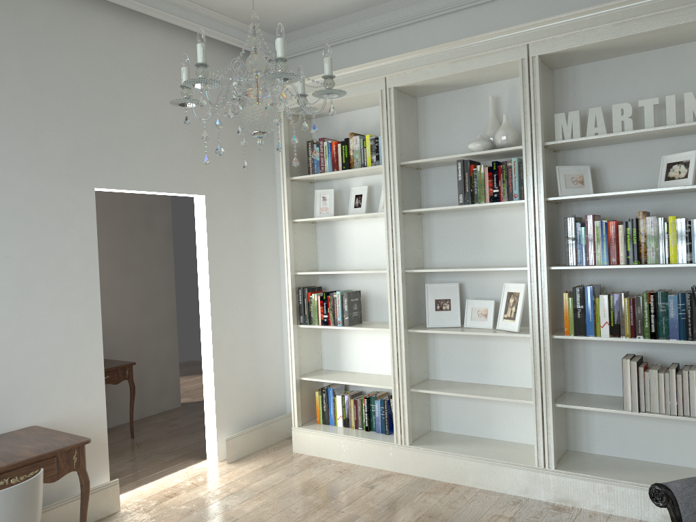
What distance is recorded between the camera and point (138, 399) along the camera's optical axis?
5.86 metres

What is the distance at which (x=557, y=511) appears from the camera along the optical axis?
3.44 meters

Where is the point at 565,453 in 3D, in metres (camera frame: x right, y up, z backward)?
(1.38, -1.22, -3.81)

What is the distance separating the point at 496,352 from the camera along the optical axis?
4116mm

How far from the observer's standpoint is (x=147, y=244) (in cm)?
600

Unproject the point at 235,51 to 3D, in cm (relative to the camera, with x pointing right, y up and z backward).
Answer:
(-90, 166, -480)

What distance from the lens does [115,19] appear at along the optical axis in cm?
391

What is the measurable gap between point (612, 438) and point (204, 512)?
2535 millimetres

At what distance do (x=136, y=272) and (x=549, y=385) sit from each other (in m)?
4.05

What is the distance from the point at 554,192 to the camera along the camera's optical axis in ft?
12.4

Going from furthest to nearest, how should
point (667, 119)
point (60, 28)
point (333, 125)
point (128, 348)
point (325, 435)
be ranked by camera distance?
point (128, 348) > point (333, 125) > point (325, 435) > point (60, 28) > point (667, 119)

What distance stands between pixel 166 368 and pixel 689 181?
16.2 feet

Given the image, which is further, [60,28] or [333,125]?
[333,125]

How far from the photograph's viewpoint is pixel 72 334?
3.60 m

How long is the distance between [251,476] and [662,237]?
3028 millimetres

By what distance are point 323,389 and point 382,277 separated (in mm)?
987

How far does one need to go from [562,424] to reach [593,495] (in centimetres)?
48

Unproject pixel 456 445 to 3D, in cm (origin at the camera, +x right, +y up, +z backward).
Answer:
(73, -124, -406)

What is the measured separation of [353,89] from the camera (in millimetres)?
4234

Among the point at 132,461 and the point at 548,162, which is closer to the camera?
the point at 548,162

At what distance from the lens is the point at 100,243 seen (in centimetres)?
557

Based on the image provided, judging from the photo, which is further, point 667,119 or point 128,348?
point 128,348

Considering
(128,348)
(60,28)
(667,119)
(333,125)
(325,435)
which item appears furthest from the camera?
(128,348)
